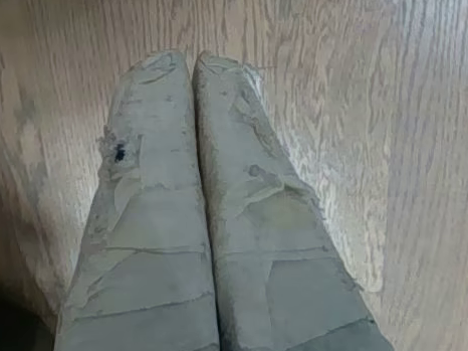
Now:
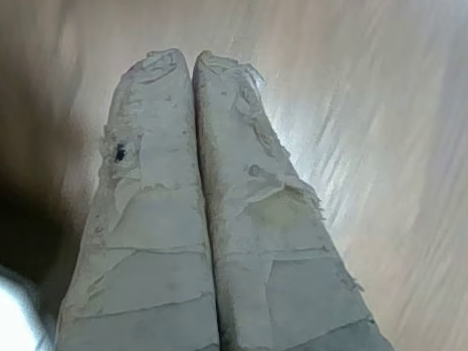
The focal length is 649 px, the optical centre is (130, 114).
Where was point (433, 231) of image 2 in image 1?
[400, 294]
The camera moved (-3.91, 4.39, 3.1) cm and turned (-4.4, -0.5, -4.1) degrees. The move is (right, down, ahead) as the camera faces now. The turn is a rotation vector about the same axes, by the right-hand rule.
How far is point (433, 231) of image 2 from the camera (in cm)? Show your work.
In image 1: (400, 294)
Lens distortion: small
Without the rotation = (400, 294) rotated by (4.4, 0.5, 4.1) degrees = (390, 261)
Shift in x = 390 - 433 = -43 px
Pixels from centre = 390 - 130 = 260 px
Depth = (focal length × move right - pixels from centre × move ahead) / shift = (649 × (-3.91) - 260 × 3.1) / (-43) = (-2537.59 - 806) / (-43) = -3343.59 / (-43) = 77.8 cm
